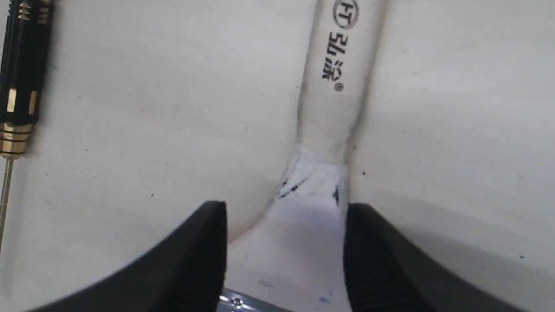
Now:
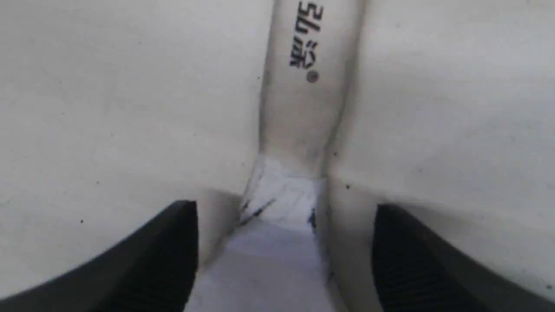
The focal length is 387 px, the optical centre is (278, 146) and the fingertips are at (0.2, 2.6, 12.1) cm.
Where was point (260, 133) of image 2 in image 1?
[298, 128]
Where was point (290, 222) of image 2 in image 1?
[318, 196]
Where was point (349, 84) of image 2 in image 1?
[366, 94]
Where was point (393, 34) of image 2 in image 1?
[401, 58]
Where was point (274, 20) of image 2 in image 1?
[311, 45]
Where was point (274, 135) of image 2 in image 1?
[308, 130]
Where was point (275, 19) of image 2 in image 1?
[311, 45]
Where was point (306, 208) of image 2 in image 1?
[332, 186]
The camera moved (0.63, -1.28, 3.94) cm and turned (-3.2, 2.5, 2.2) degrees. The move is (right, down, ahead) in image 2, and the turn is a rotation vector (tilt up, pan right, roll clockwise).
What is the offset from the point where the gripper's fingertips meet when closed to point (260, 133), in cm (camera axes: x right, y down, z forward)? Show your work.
In image 1: (298, 128)
Lens distortion: small
With the camera's turn undone = (298, 128) rotated by (3.2, -2.5, -2.2) degrees = (280, 106)
Shift in y = 106 − 133 = -27 px
Pixels from centre = 106 − 146 = -40 px
Depth = (focal length × move down − pixels from centre × move ahead) ÷ shift = (387 × (-1.28) − (-40) × 3.94) ÷ (-27) = (-495.36 − (-157.6)) ÷ (-27) = -337.76 ÷ (-27) = 12.5 cm
Right of the camera = (x − centre x) × depth ÷ focal length = (260 − 278) × 12.5 ÷ 387 = -0.6 cm
Down from the camera = (y − centre y) × depth ÷ focal length = (133 − 146) × 12.5 ÷ 387 = -0.4 cm
From the fingertips = (right, down, depth) − fingertips = (-0.6, -0.4, 12.5) − (0.2, 2.6, 12.1) = (-0.8, -3.0, 0.4) cm
Between the fingers? no
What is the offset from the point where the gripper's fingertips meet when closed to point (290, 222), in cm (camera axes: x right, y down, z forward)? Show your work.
In image 1: (318, 196)
Lens distortion: small
With the camera's turn undone = (318, 196) rotated by (3.2, -2.5, -2.2) degrees = (302, 173)
Shift in y = 173 − 222 = -49 px
Pixels from centre = 173 − 146 = 27 px
Depth = (focal length × move down − pixels from centre × move ahead) ÷ shift = (387 × (-1.28) − 27 × 3.94) ÷ (-49) = (-495.36 − 106.38) ÷ (-49) = -601.74 ÷ (-49) = 12.3 cm
Right of the camera = (x − centre x) × depth ÷ focal length = (290 − 278) × 12.3 ÷ 387 = 0.4 cm
Down from the camera = (y − centre y) × depth ÷ focal length = (222 − 146) × 12.3 ÷ 387 = 2.4 cm
From the fingertips = (right, down, depth) − fingertips = (0.4, 2.4, 12.3) − (0.2, 2.6, 12.1) = (0.2, -0.2, 0.2) cm
Between the fingers? yes
